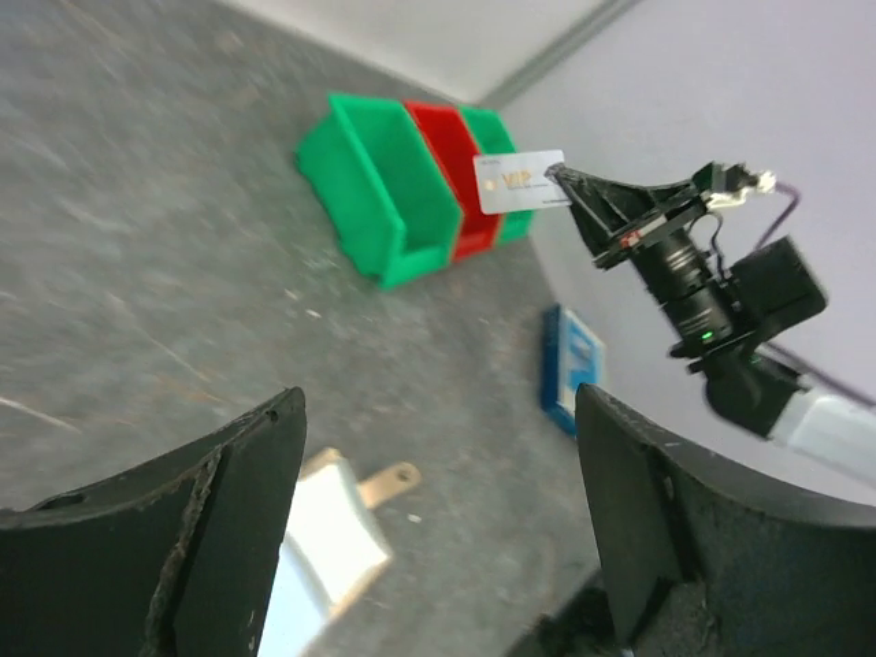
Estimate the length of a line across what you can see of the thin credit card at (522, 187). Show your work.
Real span ≈ 5.7 cm
Edge pixels: (518, 153), (525, 209)
Span in pixels = √((525 - 518)² + (209 - 153)²) = 56 px
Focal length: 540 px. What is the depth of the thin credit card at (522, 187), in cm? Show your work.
Distance from the camera = focal length · real span / span in pixels = 540 · 5.7 / 56 = 55.0 cm
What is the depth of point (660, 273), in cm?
47.9
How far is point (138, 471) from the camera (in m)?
0.088
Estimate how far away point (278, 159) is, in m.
0.525
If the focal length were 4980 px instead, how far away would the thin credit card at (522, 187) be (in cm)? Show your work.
Distance from the camera = focal length · real span / span in pixels = 4980 · 5.7 / 56 = 506.9 cm
